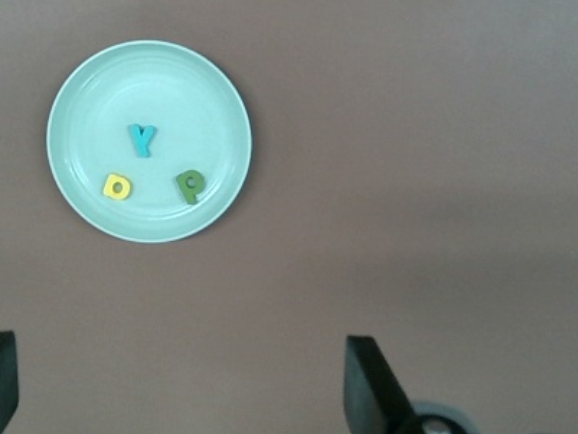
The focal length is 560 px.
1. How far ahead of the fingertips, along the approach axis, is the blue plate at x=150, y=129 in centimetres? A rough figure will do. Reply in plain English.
I'd say 40cm.
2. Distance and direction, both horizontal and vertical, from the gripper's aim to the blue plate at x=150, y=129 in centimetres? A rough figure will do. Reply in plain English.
Approximately 6cm left and 3cm up.
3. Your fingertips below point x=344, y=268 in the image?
Yes.
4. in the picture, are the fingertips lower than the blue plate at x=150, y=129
Yes.
